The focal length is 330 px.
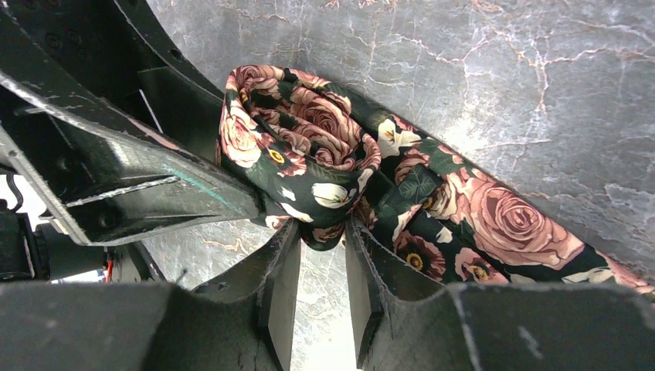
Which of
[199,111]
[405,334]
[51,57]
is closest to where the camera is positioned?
[405,334]

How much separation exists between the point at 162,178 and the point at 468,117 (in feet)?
0.400

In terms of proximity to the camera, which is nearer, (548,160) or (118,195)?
(548,160)

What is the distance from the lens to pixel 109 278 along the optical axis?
365mm

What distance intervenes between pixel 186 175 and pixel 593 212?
14.2cm

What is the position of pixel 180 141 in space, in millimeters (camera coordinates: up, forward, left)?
(24, 178, 78)

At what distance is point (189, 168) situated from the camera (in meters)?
0.131

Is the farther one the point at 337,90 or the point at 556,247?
the point at 337,90

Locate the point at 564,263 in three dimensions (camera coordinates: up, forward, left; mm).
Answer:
(-23, 101, -73)

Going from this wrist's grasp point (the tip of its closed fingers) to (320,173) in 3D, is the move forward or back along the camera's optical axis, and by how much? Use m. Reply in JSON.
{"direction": "back", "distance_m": 0.030}

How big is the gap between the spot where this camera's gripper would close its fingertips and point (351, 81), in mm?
66

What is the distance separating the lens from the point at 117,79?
6.17 inches

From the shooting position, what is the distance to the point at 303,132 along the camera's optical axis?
0.138 m

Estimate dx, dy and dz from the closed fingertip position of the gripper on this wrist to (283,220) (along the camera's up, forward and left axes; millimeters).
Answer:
(3, -10, 16)

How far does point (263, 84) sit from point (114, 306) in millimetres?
124

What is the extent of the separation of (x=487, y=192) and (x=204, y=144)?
0.450ft

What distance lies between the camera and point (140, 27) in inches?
6.22

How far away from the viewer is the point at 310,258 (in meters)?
0.182

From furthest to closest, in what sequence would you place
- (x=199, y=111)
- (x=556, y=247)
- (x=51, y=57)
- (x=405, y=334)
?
1. (x=199, y=111)
2. (x=51, y=57)
3. (x=556, y=247)
4. (x=405, y=334)

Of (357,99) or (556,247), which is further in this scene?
(357,99)

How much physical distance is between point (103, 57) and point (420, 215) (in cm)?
15.7

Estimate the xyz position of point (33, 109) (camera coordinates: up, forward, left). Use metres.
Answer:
(0.029, 0.122, 0.108)

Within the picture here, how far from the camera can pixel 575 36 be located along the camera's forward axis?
0.098m

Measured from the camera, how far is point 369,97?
0.481 feet

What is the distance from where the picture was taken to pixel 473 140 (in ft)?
0.395

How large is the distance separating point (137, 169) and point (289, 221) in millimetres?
67

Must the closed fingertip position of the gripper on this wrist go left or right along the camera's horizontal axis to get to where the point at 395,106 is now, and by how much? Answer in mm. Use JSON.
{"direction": "right", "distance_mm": 31}
